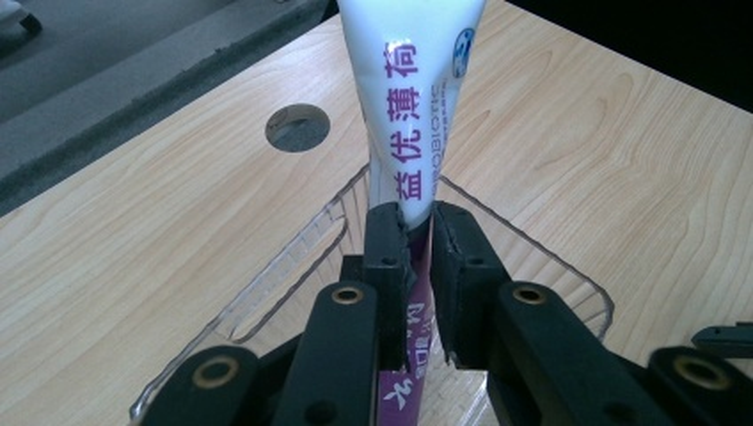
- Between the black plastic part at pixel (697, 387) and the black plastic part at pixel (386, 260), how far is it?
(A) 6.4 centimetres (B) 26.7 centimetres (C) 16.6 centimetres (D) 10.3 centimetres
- (A)
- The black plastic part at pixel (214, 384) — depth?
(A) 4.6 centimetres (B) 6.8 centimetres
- (B)
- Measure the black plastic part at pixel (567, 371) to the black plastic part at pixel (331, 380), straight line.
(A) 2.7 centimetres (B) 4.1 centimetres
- (B)
